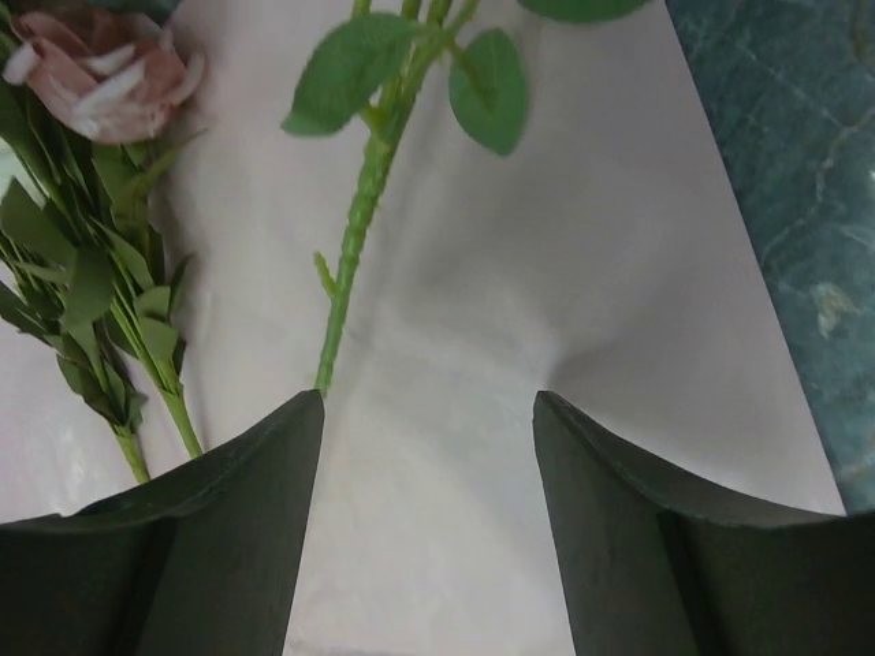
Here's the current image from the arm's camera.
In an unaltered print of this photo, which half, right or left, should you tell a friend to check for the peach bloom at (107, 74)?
left
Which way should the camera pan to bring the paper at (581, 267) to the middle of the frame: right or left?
right
